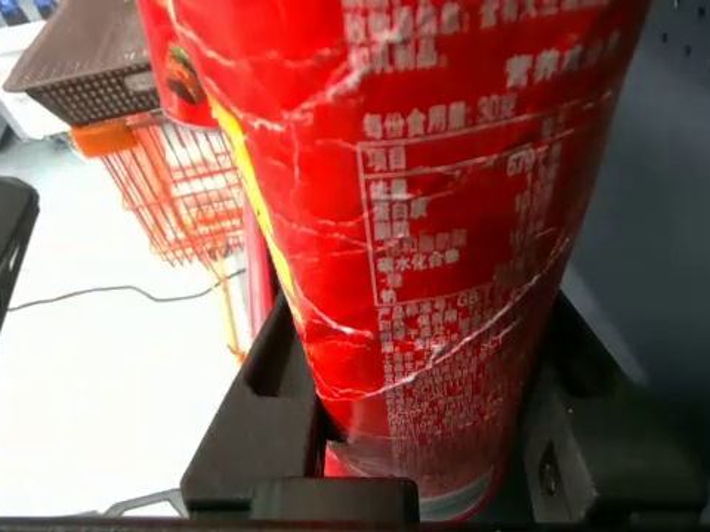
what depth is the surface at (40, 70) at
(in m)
0.660 meters

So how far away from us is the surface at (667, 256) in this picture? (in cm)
23.9 centimeters

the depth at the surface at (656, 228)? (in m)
0.251 meters

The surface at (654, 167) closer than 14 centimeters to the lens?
No

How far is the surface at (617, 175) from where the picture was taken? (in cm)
28.2 centimeters

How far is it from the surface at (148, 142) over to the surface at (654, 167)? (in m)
0.650 meters

